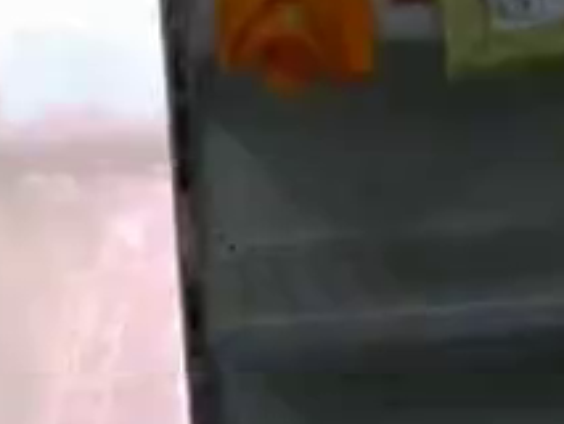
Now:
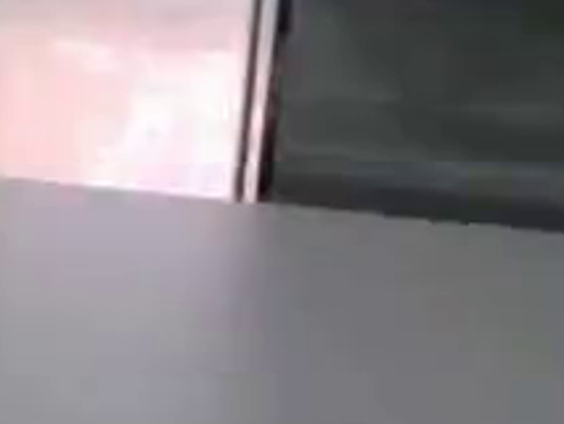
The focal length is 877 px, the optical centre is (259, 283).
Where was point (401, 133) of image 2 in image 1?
[346, 277]
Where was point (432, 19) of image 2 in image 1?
[359, 147]
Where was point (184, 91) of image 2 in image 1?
[120, 257]
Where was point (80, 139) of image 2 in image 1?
[21, 325]
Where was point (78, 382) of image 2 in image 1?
out of view
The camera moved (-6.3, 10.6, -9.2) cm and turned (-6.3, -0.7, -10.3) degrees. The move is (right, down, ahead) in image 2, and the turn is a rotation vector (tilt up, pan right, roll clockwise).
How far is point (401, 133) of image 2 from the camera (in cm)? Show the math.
Same point in image 1: (346, 277)
Lens distortion: small
With the camera's turn undone = (346, 277) rotated by (6.3, 0.7, 10.3) degrees = (366, 197)
Shift in y = 197 - 133 = 64 px
Pixels from centre = 197 - 283 = -86 px
Depth = (focal length * move down - pixels from centre * move ahead) / shift = (877 * 10.6 - (-86) * (-9.2)) / 64 = (9296.2 - 791.2) / 64 = 8505 / 64 = 132.9 cm
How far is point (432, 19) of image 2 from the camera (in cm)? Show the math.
Same point in image 1: (359, 147)
Lens distortion: small
With the camera's turn undone = (359, 147) rotated by (6.3, 0.7, 10.3) degrees = (404, 68)
Shift in y = 68 - 19 = 49 px
Pixels from centre = 68 - 283 = -215 px
Depth = (focal length * move down - pixels from centre * move ahead) / shift = (877 * 10.6 - (-215) * (-9.2)) / 49 = (9296.2 - 1978) / 49 = 7318.2 / 49 = 149.4 cm
